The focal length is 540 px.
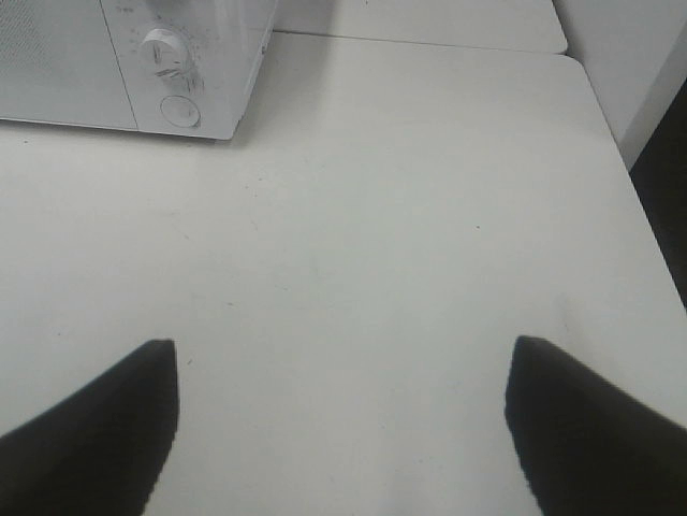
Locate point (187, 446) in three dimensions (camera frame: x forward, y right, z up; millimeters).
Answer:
(348, -101, -135)

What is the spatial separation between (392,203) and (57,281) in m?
0.29

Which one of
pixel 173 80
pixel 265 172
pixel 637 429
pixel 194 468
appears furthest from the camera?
pixel 265 172

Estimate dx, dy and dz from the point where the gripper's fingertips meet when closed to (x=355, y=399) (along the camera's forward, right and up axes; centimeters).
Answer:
(25.3, 0.8, -8.2)

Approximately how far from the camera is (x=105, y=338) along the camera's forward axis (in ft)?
1.30

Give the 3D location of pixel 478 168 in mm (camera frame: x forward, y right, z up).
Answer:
(541, 136, 69)

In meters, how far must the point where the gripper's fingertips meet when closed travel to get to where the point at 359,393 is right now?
0.27

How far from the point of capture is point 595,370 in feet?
1.31

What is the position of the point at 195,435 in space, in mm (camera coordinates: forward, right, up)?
(353, -97, -130)

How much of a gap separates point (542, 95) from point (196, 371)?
49.5cm

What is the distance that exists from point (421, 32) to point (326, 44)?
12.8 centimetres

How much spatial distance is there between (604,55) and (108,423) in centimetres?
68.1

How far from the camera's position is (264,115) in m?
0.58

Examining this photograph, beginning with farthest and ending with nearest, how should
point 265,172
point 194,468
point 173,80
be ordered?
point 265,172 → point 173,80 → point 194,468

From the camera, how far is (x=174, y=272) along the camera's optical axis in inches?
17.26

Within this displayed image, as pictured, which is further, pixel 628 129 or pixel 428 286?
pixel 628 129

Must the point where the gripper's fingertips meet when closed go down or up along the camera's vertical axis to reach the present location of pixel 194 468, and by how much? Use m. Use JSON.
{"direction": "down", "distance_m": 0.114}

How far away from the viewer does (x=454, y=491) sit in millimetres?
338

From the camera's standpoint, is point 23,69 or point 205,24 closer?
point 205,24

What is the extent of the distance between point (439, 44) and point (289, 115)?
24.3 cm

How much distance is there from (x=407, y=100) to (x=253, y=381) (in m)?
0.37

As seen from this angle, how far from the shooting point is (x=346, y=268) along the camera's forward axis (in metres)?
0.45

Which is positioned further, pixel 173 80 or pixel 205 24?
pixel 173 80

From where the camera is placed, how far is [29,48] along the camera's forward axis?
1.538ft

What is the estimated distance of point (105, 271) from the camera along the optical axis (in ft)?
1.43

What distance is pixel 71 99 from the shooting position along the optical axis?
50.5 centimetres

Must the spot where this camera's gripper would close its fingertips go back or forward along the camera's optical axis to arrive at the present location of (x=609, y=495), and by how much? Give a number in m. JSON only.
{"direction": "back", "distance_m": 0.038}
